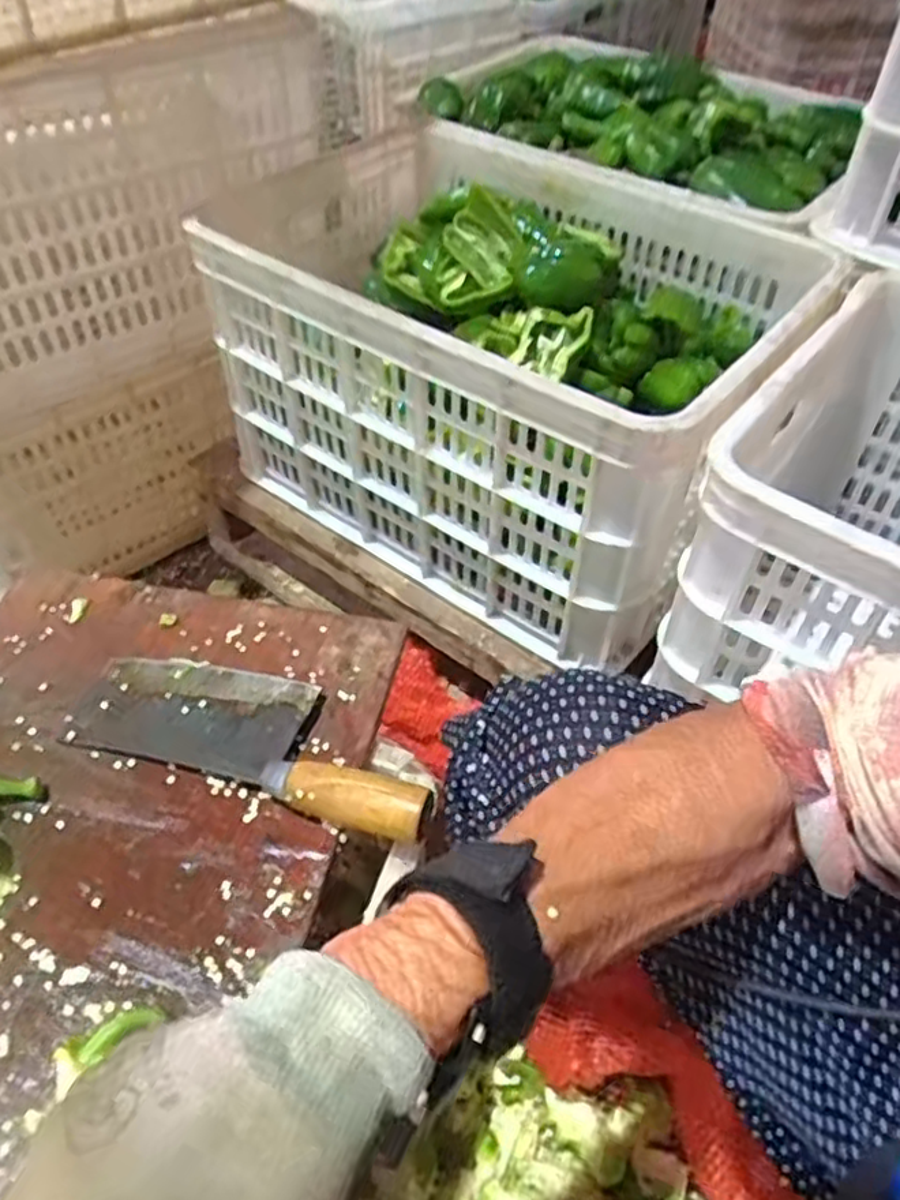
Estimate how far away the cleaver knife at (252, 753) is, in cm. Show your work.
Edge pixels: (94, 685), (434, 793)
Physical size across the view ≈ 22.0 cm
Apparent size = √((434 - 94)² + (793 - 685)²) = 357 px
Focal length ≈ 810 px
Depth = focal length × physical size / apparent size = 810 × 22.0 / 357 = 49.9 cm
